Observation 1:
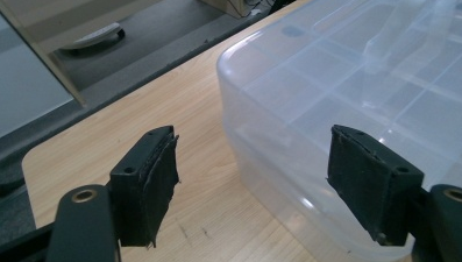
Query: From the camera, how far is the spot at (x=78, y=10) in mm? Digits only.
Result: 1139
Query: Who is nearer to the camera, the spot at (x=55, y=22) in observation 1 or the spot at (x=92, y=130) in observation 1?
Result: spot at (x=92, y=130) in observation 1
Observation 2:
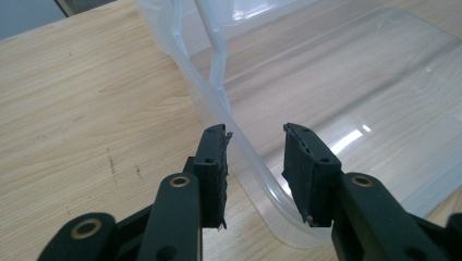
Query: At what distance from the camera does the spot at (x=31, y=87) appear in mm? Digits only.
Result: 279
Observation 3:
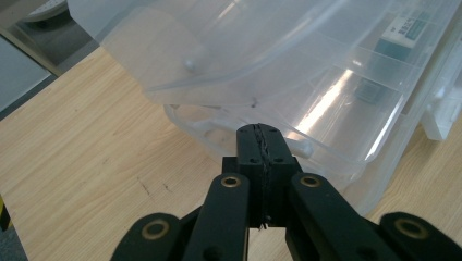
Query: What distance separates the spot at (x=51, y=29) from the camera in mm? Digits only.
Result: 1529
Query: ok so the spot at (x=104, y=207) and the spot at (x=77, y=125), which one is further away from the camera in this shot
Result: spot at (x=77, y=125)
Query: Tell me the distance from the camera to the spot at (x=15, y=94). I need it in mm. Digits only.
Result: 1170
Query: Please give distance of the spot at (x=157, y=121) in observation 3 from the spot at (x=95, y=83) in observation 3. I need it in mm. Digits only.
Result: 147
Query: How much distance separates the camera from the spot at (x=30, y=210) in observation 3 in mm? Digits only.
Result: 301
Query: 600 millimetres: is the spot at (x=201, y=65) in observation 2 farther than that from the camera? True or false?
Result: False.
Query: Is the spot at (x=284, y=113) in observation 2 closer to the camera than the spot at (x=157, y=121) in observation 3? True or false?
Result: True.
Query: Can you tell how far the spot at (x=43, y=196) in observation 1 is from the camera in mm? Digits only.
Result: 349
